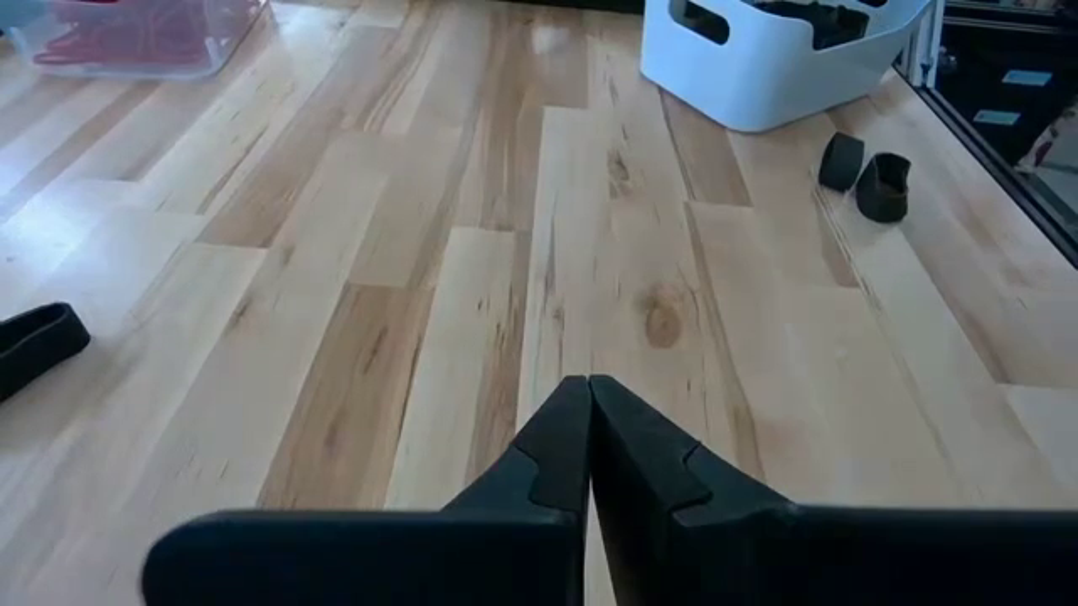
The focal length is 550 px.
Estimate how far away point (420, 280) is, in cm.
26.7
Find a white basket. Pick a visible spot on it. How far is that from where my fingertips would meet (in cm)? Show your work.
Where the fingertips would meet: at (593, 402), depth ≈ 11.0 cm
White basket: at (758, 81), depth ≈ 35.8 cm
Ahead = object depth − fingertip depth = 35.8 − 11.0 = 24.8 cm
Right of the fingertips ≈ 13.3 cm
Down from the fingertips ≈ -16.8 cm
Distance = √(ahead² + right² + down²) = √(24.8² + 13.3² + (-16.8)²) = 32.8 cm
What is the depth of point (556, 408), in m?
0.09
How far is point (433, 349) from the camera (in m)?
0.24
